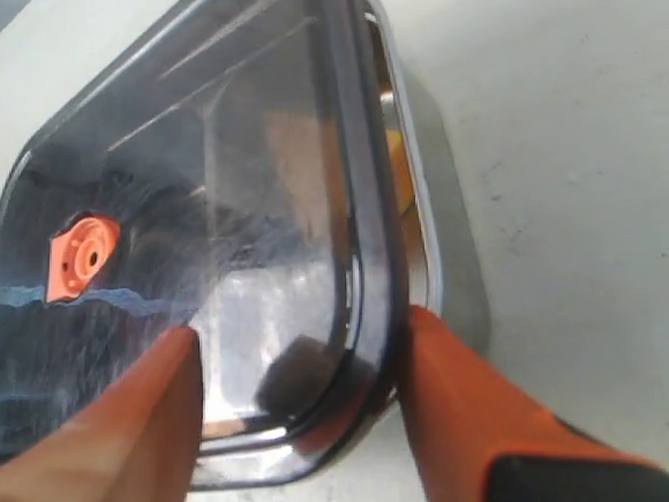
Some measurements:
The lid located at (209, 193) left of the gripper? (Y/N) Y
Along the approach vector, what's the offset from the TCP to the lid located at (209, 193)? 58 millimetres ahead.
